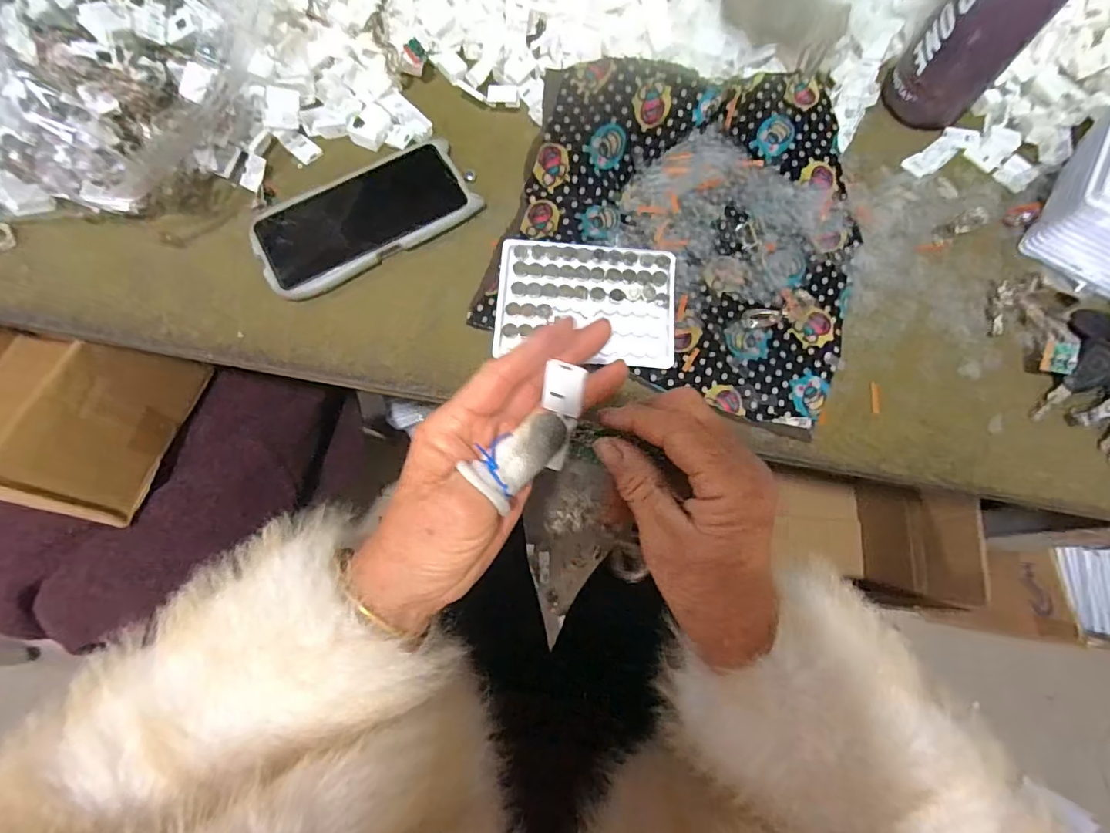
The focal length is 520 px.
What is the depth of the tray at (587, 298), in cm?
38.9
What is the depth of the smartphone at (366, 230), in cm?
41.2
